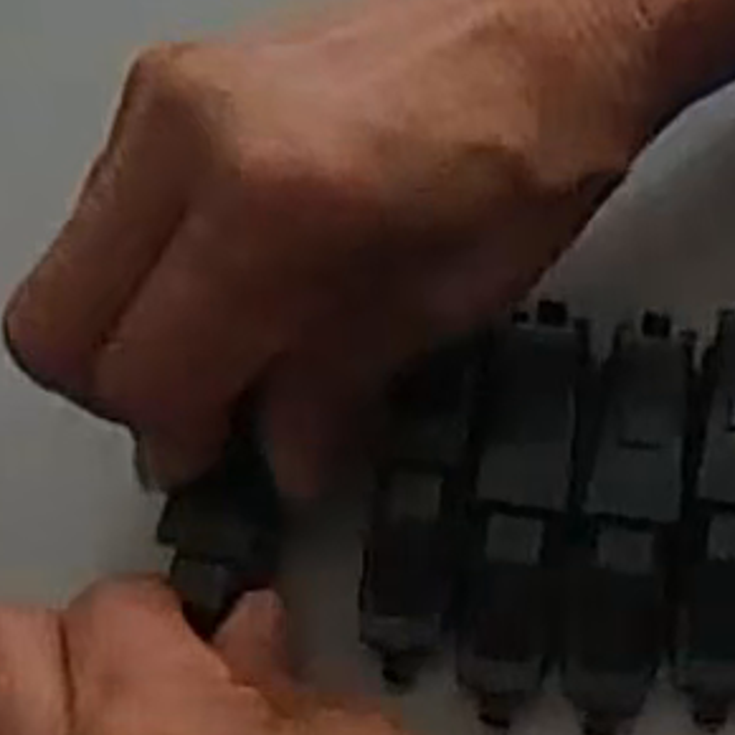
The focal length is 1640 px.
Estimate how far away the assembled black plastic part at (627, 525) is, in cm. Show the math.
Endpoints: (648, 311), (601, 734)
True size ≈ 8.2 cm
Apparent size = √((648 − 601)² + (734 − 311)²) = 426 px
Depth = focal length × true size ÷ apparent size = 1640 × 8.2 ÷ 426 = 31.6 cm
